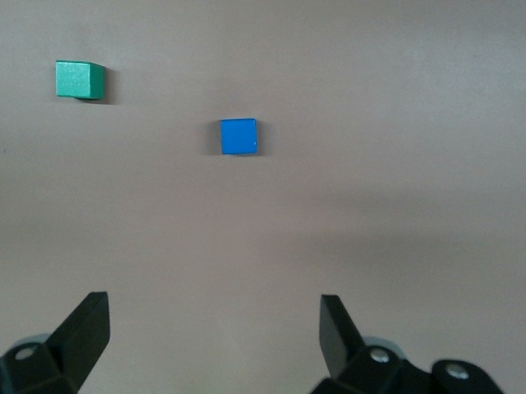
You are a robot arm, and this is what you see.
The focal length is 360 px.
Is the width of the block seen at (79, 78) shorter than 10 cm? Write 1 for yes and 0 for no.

1

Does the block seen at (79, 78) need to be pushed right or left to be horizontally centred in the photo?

right

